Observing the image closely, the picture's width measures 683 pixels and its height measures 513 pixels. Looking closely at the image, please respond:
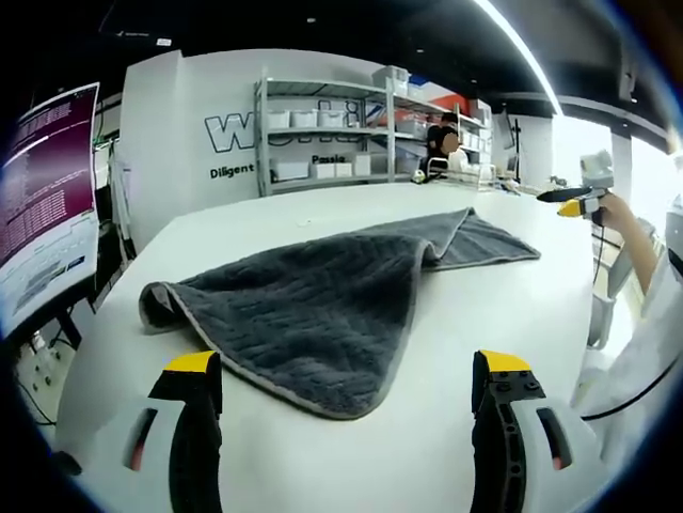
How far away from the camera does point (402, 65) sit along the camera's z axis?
9.029ft

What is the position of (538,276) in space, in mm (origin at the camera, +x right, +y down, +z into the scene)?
(317, 33, 270)

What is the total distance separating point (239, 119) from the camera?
2096 millimetres

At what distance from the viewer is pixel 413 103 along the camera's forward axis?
2680mm

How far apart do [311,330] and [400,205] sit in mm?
617

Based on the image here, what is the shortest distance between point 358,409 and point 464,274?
0.249 metres

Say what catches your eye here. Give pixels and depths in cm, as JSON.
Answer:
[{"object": "white table", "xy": [502, 321], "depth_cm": 19.7}, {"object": "grey towel", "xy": [320, 310], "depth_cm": 22.6}]

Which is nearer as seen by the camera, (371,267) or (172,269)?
(371,267)

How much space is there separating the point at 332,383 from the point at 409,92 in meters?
3.501

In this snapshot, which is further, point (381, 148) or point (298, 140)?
point (381, 148)

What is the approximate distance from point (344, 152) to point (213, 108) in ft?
6.103

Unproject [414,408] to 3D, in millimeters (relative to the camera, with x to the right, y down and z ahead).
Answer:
(48, 107, 127)

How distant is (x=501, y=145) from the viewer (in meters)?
4.051

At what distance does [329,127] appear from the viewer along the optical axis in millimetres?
2135

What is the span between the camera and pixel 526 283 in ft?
0.840

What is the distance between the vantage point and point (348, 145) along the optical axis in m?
2.936

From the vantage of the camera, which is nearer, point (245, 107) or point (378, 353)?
point (378, 353)

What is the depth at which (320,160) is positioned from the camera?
9.241ft
